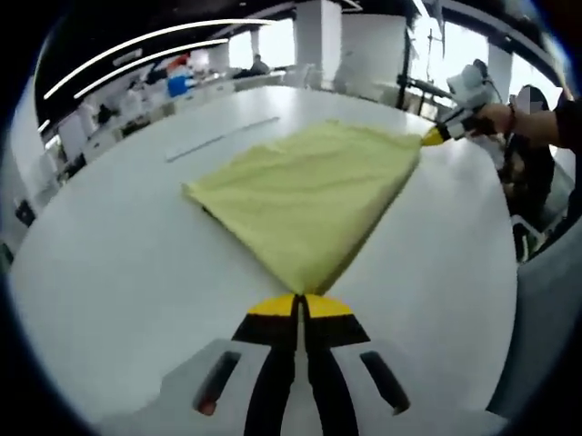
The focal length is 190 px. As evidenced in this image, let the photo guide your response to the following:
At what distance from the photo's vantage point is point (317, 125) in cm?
37.2

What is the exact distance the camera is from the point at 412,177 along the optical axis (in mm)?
243

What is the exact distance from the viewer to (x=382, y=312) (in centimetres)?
11.9

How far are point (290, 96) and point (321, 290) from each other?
29.14 inches

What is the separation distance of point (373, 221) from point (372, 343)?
5.42 inches

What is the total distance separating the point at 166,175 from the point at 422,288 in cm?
37.1

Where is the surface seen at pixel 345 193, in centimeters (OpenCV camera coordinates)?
(5.0, -2.1, 20.4)

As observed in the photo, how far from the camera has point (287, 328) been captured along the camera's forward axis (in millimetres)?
78

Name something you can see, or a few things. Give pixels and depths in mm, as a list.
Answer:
- pale yellow folded cloth garment (309, 194): 200 mm

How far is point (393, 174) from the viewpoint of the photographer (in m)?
0.24

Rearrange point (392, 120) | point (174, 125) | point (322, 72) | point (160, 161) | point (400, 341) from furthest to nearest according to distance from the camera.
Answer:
1. point (322, 72)
2. point (174, 125)
3. point (392, 120)
4. point (160, 161)
5. point (400, 341)

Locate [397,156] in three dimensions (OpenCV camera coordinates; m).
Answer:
(0.165, -0.094, 0.281)

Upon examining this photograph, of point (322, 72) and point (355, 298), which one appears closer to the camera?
point (355, 298)

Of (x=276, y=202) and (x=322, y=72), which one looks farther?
(x=322, y=72)

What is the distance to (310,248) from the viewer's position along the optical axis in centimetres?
15.2

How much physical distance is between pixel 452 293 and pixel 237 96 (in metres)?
0.97

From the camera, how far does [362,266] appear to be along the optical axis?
148mm

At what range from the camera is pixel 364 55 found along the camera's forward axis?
333.2 cm
